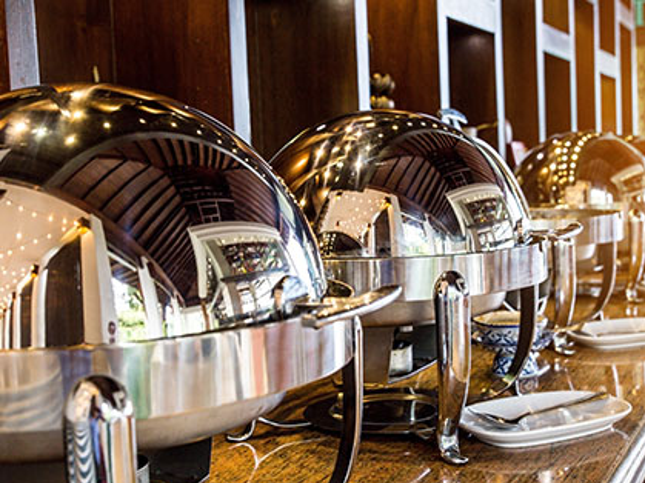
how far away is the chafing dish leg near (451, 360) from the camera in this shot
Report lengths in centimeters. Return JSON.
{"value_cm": 187.0}
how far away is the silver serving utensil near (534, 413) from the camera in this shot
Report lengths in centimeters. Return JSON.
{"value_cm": 207.5}
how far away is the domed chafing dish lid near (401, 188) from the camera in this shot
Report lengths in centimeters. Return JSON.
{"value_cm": 196.0}
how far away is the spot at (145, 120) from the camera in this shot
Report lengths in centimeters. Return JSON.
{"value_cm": 155.6}
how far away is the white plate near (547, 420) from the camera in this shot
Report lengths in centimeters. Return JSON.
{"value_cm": 204.4}
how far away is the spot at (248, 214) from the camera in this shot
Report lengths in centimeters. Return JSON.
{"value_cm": 156.3}
